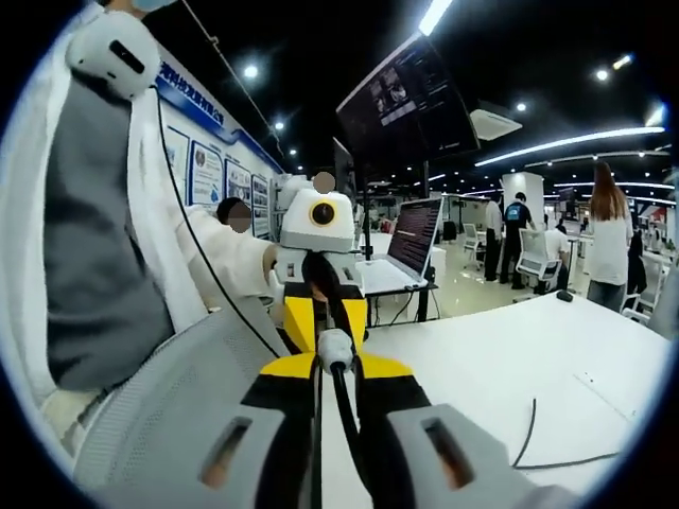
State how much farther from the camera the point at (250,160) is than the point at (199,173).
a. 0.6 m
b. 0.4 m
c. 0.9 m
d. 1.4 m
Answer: d
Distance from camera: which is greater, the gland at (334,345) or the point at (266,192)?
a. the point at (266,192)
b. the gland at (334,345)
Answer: a
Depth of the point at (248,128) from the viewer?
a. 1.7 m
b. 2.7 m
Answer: b
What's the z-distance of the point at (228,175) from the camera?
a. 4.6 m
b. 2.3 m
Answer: b
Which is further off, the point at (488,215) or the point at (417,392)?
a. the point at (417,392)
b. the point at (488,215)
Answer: b
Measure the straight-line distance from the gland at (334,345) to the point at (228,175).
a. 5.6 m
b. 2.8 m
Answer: b
